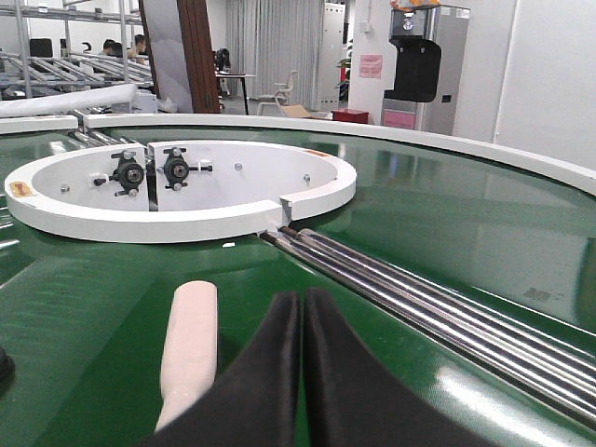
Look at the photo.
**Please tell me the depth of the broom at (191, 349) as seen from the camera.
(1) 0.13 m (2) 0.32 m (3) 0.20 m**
(2) 0.32 m

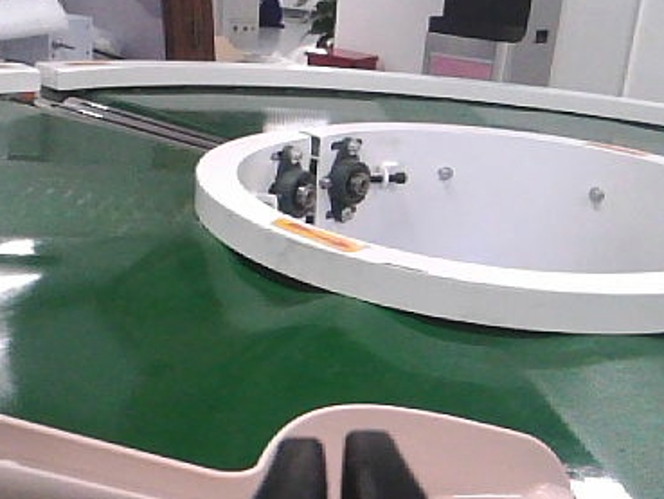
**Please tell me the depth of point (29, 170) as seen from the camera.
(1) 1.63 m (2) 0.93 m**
(2) 0.93 m

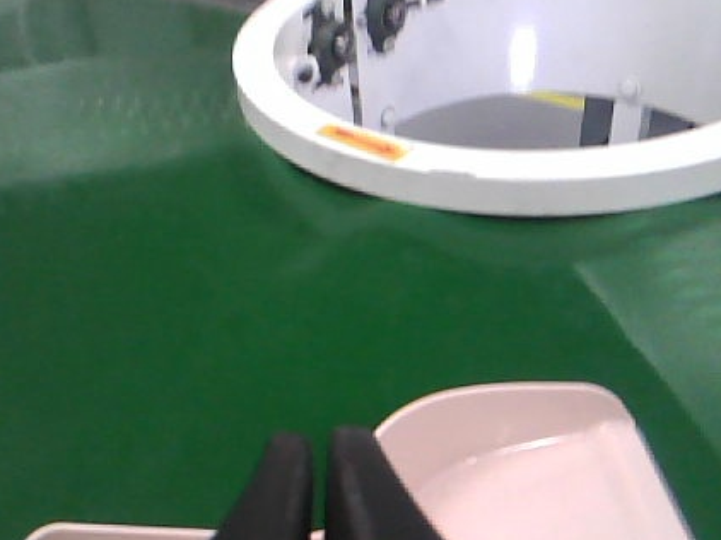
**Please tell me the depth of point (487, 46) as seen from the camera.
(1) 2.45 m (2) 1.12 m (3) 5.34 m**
(2) 1.12 m

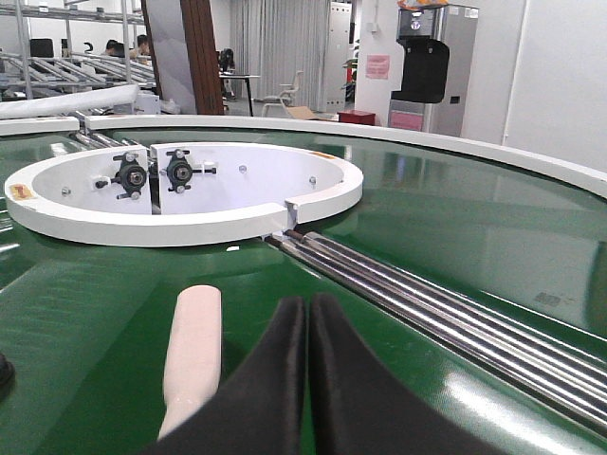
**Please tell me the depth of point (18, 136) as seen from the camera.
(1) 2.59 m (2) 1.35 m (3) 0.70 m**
(2) 1.35 m

